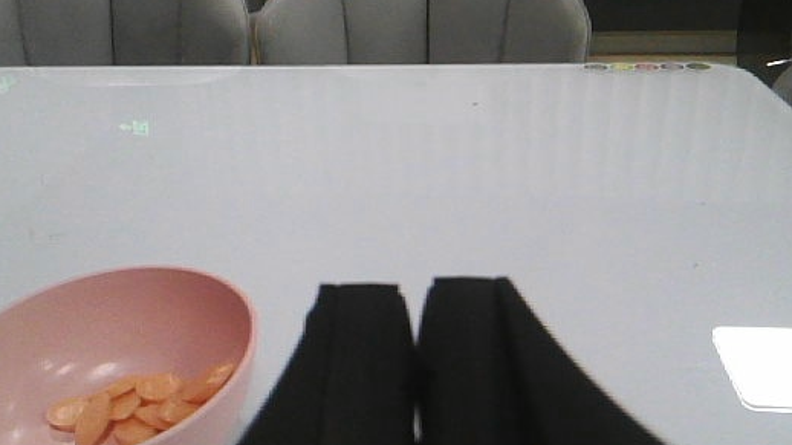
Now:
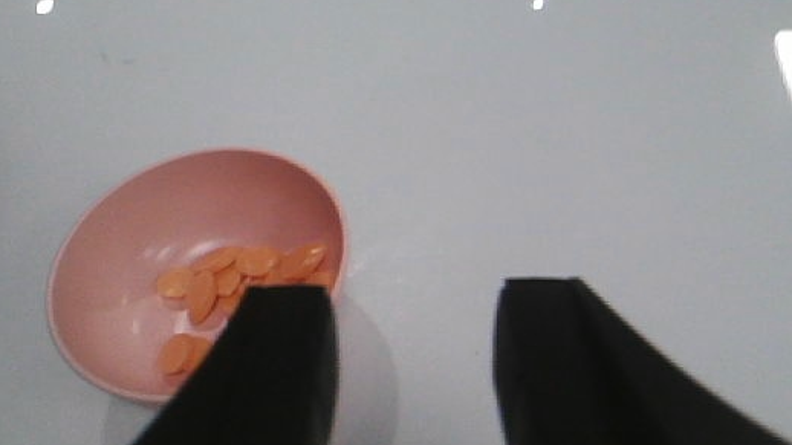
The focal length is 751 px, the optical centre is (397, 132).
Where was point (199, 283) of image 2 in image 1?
[93, 408]
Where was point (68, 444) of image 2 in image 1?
out of view
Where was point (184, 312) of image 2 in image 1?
[70, 443]
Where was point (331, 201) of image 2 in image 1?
[246, 308]
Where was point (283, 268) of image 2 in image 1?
[186, 390]
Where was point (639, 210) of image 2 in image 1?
hidden
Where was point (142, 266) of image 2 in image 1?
[34, 388]
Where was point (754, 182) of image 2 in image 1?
[666, 320]
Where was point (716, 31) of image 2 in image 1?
[620, 206]
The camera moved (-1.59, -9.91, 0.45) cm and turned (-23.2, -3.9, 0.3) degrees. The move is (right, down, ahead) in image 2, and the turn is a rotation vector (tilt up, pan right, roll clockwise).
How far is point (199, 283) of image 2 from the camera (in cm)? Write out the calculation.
Same point in image 1: (93, 408)
Lens distortion: small
With the camera's turn undone = (93, 408) rotated by (23.2, 3.9, -0.3) degrees = (168, 91)
Parallax in y = 91 - 283 = -192 px
Pixels from centre = 91 - 132 = -41 px
Depth = (focal length · move down - pixels from centre · move ahead) / parallax = (751 · (-9.91) - (-41) · 0.45) / (-192) = (-7442.41 - (-18.45)) / (-192) = -7423.96 / (-192) = 38.7 cm
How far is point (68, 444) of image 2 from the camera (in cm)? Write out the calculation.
Same point in image 1: out of view, so can't triangulate
Estimated depth ≈ 34.5 cm
